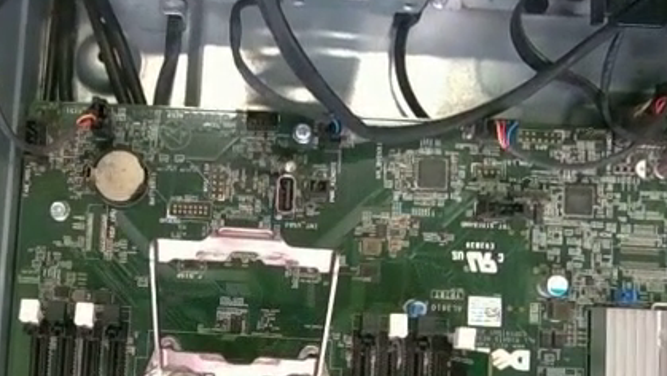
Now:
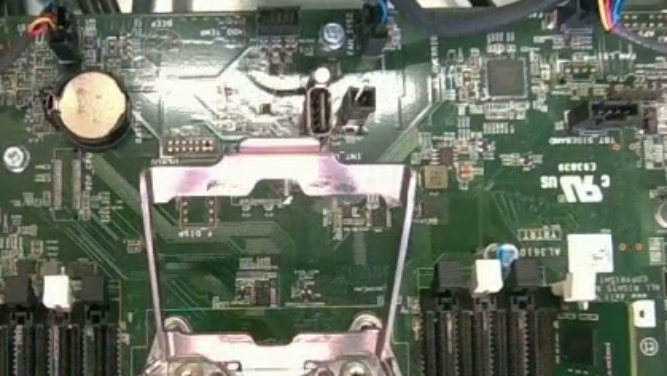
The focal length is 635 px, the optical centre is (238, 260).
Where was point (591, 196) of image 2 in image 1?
[489, 268]
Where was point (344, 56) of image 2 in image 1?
[310, 149]
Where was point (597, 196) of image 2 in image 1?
[493, 269]
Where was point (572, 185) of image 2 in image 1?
[475, 259]
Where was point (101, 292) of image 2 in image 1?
[116, 316]
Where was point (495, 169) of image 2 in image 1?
[418, 243]
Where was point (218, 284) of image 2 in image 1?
[203, 314]
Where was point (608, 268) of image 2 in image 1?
[498, 324]
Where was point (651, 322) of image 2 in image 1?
[526, 367]
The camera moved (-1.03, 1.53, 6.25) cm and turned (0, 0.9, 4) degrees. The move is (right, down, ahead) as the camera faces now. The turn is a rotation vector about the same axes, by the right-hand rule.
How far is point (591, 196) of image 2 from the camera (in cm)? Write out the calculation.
Match in image 1: (489, 268)
Lens distortion: small
With the camera's turn undone = (489, 268) rotated by (0, -0.9, -4) degrees = (477, 251)
Disparity in x = 477 - 591 = -114 px
Pixels from centre = 477 - 238 = 239 px
Depth = (focal length * move right - pixels from centre * move ahead) / disparity = (635 * (-1.03) - 239 * 6.25) / (-114) = (-654.05 - 1493.75) / (-114) = -2147.8 / (-114) = 18.8 cm
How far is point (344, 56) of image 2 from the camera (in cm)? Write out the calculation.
Match in image 1: (310, 149)
Lens distortion: small
With the camera's turn undone = (310, 149) rotated by (0, -0.9, -4) degrees = (292, 145)
Disparity in y = 145 - 56 = 89 px
Pixels from centre = 145 - 260 = -115 px
Depth = (focal length * move down - pixels from centre * move ahead) / disparity = (635 * 1.53 - (-115) * 6.25) / 89 = (971.55 - (-718.75)) / 89 = 1690.3 / 89 = 19.0 cm
